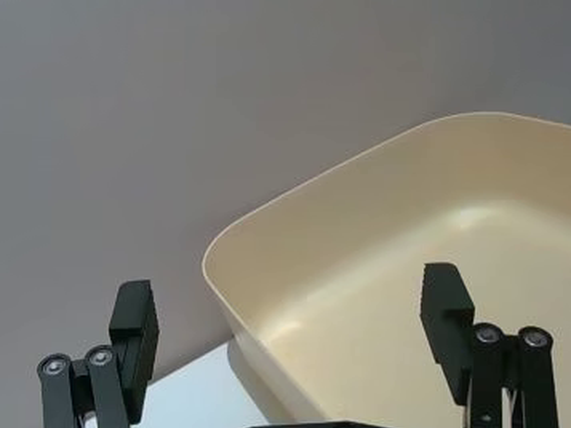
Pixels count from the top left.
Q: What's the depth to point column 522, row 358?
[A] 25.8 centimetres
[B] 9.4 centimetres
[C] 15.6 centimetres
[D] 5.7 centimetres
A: C
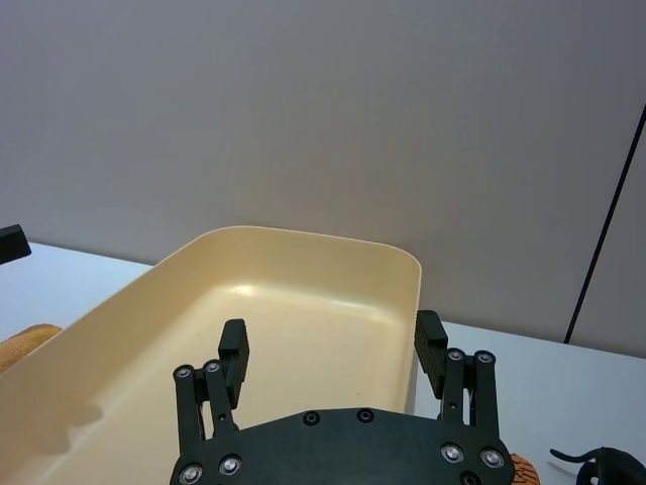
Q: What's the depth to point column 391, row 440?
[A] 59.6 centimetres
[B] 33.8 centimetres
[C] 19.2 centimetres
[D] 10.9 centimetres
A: D
